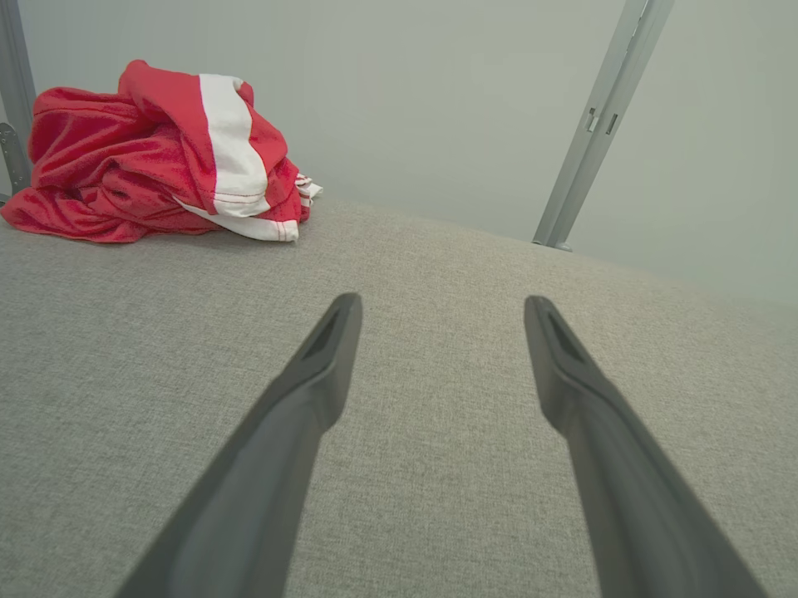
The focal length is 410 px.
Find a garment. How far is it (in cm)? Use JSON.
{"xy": [159, 154], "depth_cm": 29.0}
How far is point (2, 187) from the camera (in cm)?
73.1
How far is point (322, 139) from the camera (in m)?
0.729
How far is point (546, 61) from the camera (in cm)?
65.3
